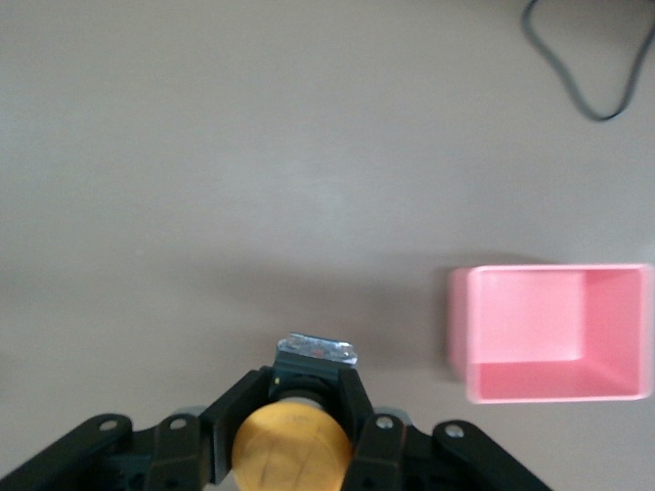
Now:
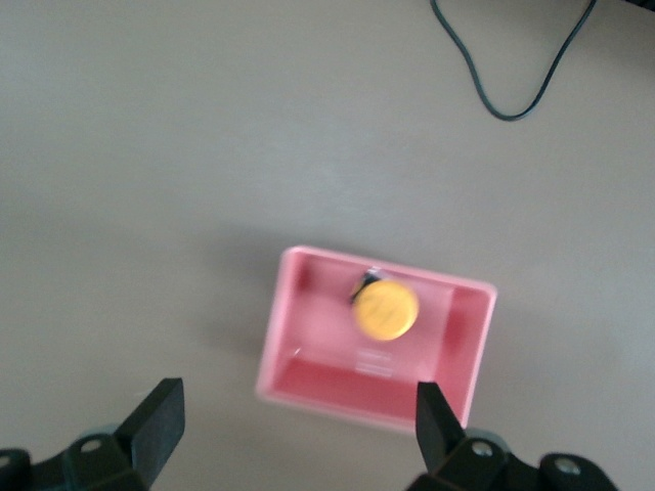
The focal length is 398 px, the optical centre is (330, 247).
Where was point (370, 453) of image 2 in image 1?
[534, 435]
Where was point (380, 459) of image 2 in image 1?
[543, 439]
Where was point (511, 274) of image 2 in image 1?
[628, 252]
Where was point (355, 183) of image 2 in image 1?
[484, 195]
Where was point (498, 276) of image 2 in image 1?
[618, 256]
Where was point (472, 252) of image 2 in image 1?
[593, 239]
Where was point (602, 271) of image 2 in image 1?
out of view
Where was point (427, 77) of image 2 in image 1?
[531, 92]
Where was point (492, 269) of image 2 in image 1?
[612, 251]
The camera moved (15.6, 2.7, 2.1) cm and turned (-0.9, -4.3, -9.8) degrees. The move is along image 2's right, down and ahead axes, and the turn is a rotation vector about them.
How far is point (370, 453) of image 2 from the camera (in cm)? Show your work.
Same point in image 1: (534, 435)
Lens distortion: small
Corrected for the turn = (534, 435) rotated by (0.9, 4.3, 9.8) degrees = (535, 470)
Disparity in x = 535 - 370 = 165 px
Pixels from centre = 535 - 330 = 205 px
Depth = (focal length * move right - pixels from centre * move ahead) / disparity = (398 * 15.6 - 205 * 2.1) / 165 = (6208.8 - 430.5) / 165 = 5778.3 / 165 = 35.0 cm
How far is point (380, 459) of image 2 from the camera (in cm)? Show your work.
Same point in image 1: (543, 439)
Lens distortion: small
Corrected for the turn = (543, 439) rotated by (0.9, 4.3, 9.8) degrees = (544, 476)
Disparity in x = 544 - 380 = 164 px
Pixels from centre = 544 - 330 = 214 px
Depth = (focal length * move right - pixels from centre * move ahead) / disparity = (398 * 15.6 - 214 * 2.1) / 164 = (6208.8 - 449.4) / 164 = 5759.4 / 164 = 35.1 cm
